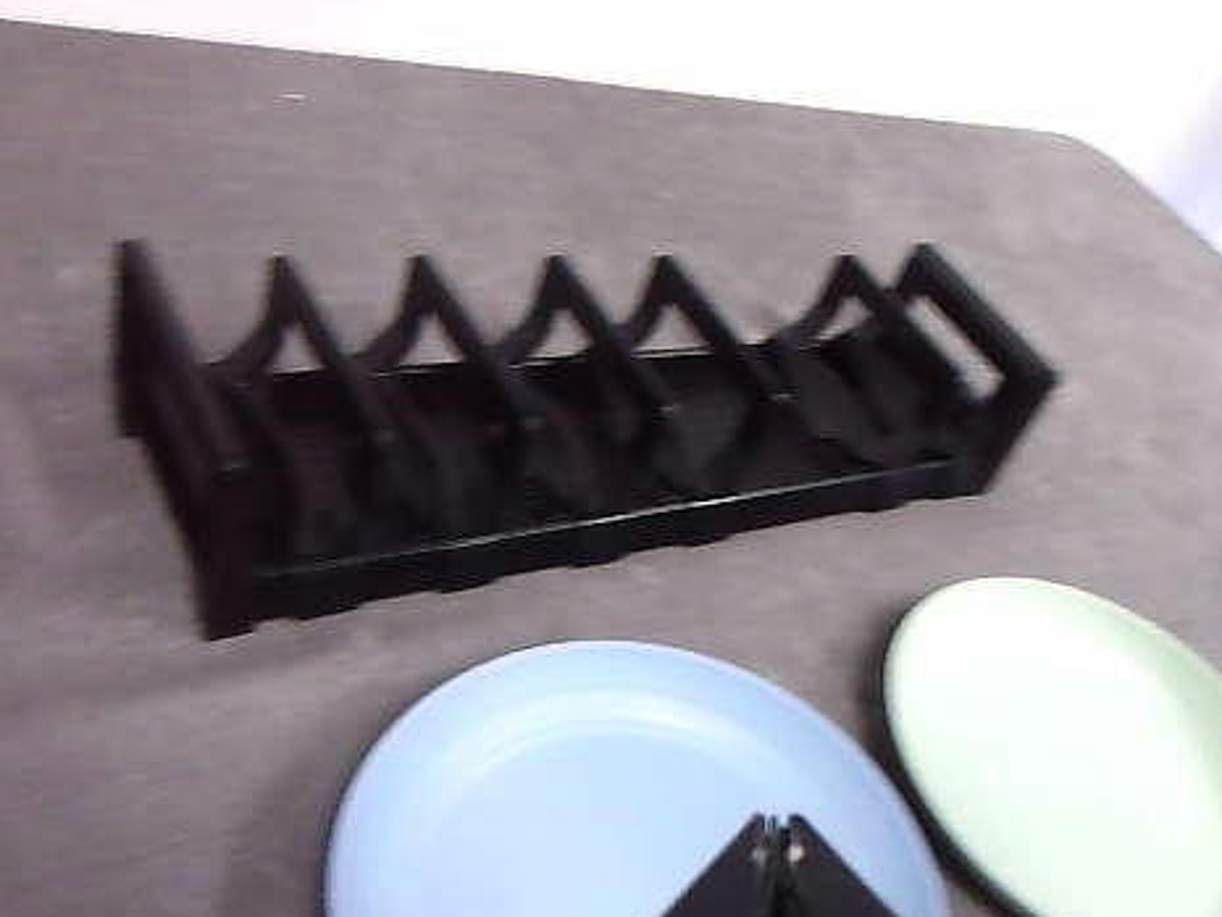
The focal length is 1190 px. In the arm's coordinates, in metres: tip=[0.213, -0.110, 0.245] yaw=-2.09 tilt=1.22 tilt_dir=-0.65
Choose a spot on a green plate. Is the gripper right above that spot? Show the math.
Green plate: pixel (1099, 768)
Where the gripper would land: below the image
Offset right in the image ~ 0.233 m
Offset up in the image ~ 0.264 m
Image right, in the arm's axes = (cos(yaw), sin(yaw)) = (cos(-2.09), sin(-2.09)) = (-0.496, -0.868)
Image up, in the arm's axes = (-sin(yaw), cos(yaw)) = (0.868, -0.496)
Move = offset right * image right + offset up * image up = 0.233 * (-0.496, -0.868) + 0.264 * (0.868, -0.496) = (0.114, -0.333) m
Target = tip + move = (0.213, -0.110) + (0.114, -0.333) = (0.327, -0.443) m
Length of the move = sqrt(0.114**2 + (-0.333)**2) = 0.352 m
Lined up (within 0.02 m)? 0.352 >= 0.02, so no
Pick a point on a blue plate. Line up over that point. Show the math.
Blue plate: pixel (589, 865)
Where the gripper would land: below the image
Offset right in the image ~ 0.016 m
Offset up in the image ~ 0.160 m
Image right, in the arm's axes = (cos(yaw), sin(yaw)) = (cos(-2.09), sin(-2.09)) = (-0.496, -0.868)
Image up, in the arm's axes = (-sin(yaw), cos(yaw)) = (0.868, -0.496)
Move = offset right * image right + offset up * image up = 0.016 * (-0.496, -0.868) + 0.160 * (0.868, -0.496) = (0.131, -0.093) m
Target = tip + move = (0.213, -0.110) + (0.131, -0.093) = (0.344, -0.203) m
Length of the move = sqrt(0.131**2 + (-0.093)**2) = 0.161 m
Lined up to begin with (within 0.02 m)? 0.161 >= 0.02, so no
